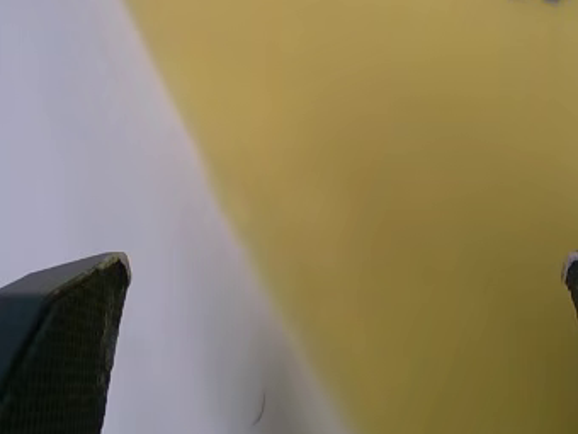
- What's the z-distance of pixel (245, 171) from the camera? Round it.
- Roughly 17 cm from the viewpoint.
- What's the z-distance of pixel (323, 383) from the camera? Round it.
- Roughly 14 cm from the viewpoint.
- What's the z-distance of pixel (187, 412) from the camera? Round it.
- Roughly 14 cm from the viewpoint.
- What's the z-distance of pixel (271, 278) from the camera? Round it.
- Roughly 15 cm from the viewpoint.
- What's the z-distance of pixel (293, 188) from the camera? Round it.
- Roughly 16 cm from the viewpoint.
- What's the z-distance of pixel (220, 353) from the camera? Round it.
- Roughly 14 cm from the viewpoint.
